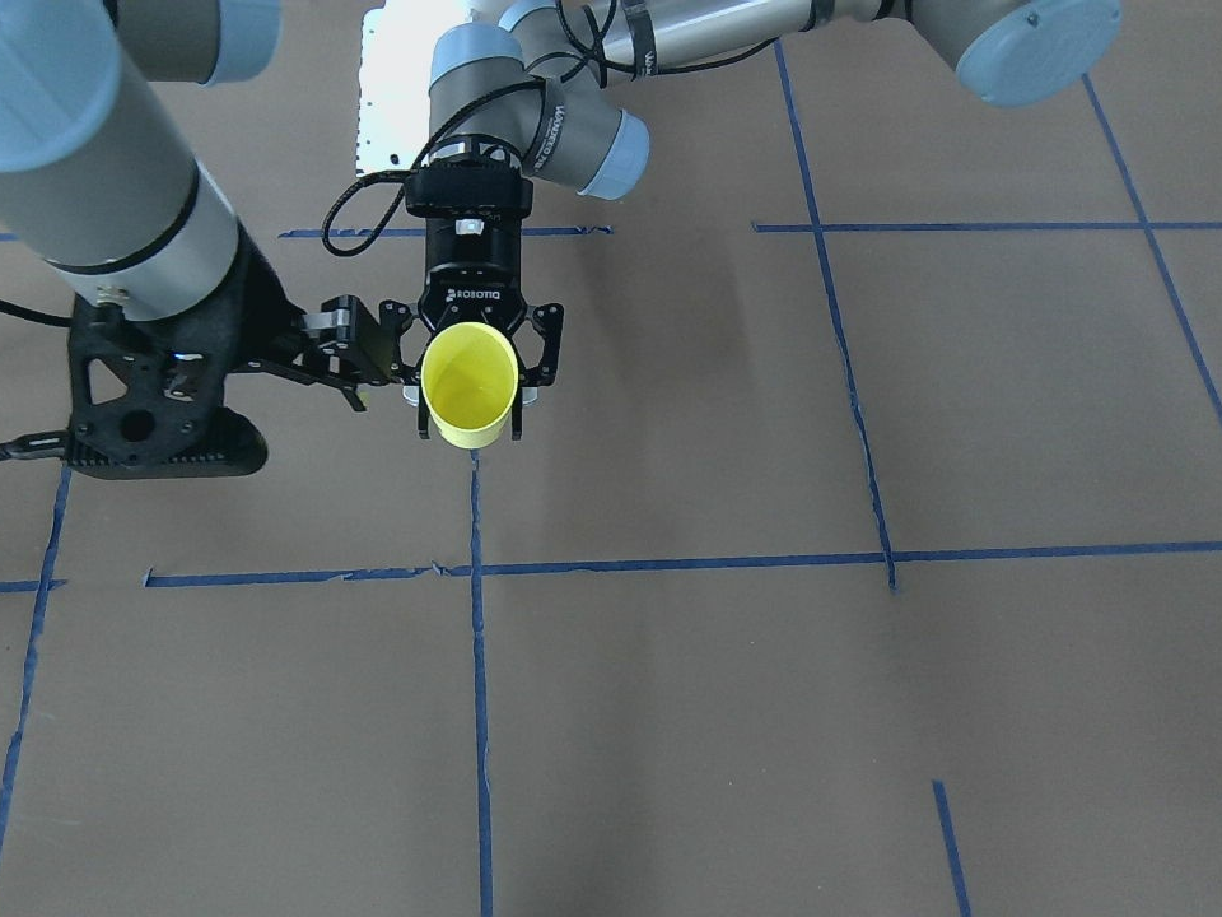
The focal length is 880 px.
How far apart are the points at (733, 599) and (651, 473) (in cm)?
14.8
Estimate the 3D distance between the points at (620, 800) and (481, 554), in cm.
25.3
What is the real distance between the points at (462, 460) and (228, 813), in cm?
37.8
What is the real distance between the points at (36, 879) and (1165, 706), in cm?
99.9
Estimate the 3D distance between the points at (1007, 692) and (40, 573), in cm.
90.2
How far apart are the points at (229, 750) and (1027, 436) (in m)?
0.84
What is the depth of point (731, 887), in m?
0.73
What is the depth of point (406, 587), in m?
0.82
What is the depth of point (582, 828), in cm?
74.7
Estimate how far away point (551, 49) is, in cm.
78.4
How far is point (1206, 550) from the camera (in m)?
0.88
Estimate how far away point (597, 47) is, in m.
0.80
